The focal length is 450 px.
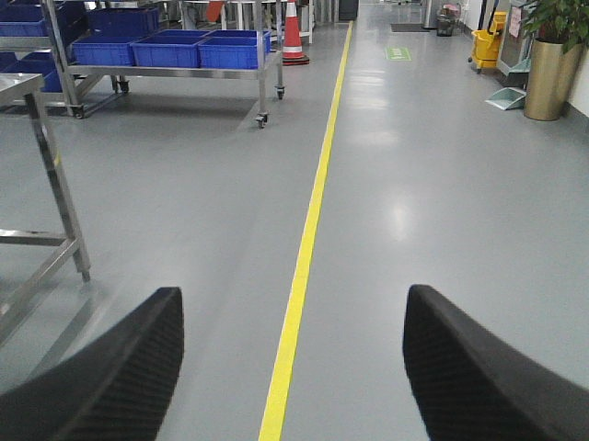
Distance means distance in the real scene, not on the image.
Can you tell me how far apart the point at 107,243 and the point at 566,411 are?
2.005 m

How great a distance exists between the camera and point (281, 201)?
2.433 meters

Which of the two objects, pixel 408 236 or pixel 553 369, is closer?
pixel 553 369

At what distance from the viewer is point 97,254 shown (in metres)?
1.781

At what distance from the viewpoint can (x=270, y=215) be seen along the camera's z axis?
2.244 meters

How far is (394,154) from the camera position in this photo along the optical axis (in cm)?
286.3

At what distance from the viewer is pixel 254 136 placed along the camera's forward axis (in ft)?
10.392

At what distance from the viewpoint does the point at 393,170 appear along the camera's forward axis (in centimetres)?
268.3

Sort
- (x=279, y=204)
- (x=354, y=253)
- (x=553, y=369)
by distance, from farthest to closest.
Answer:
1. (x=279, y=204)
2. (x=354, y=253)
3. (x=553, y=369)

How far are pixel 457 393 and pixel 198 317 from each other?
4.918 ft

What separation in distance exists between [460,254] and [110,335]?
6.609 feet

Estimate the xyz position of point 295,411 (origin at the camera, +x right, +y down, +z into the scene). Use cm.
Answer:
(0.7, 57.9, 128.5)

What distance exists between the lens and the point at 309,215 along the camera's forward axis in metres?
2.318

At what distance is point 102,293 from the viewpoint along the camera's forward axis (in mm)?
1612

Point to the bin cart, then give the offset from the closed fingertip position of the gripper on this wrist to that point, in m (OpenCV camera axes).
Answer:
(175, 55), offset (-0.720, -0.950, 2.673)

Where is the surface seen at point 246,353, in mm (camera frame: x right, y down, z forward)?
(-147, 462, 1424)

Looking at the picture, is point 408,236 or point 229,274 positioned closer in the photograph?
point 229,274

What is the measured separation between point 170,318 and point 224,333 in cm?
145.6
